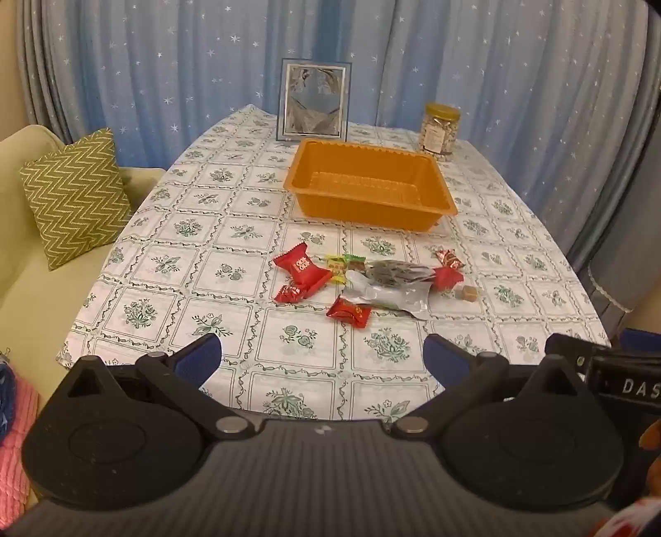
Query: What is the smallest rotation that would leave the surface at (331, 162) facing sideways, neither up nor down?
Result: 13 degrees
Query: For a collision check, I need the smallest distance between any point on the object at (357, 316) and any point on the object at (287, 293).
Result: 1.4 inches
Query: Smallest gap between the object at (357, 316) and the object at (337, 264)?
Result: 1.6 inches
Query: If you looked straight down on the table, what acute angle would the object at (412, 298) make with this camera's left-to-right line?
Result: 8 degrees
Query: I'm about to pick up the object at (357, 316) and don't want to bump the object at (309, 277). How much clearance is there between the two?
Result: 1.3 inches
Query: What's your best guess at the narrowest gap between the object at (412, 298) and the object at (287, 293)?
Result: 1.9 inches
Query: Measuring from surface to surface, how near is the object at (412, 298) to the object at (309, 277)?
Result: 0.7 inches
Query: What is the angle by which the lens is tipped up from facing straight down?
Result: 46 degrees
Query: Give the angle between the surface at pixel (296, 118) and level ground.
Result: 66 degrees
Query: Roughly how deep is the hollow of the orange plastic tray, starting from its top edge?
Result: 2.4 inches
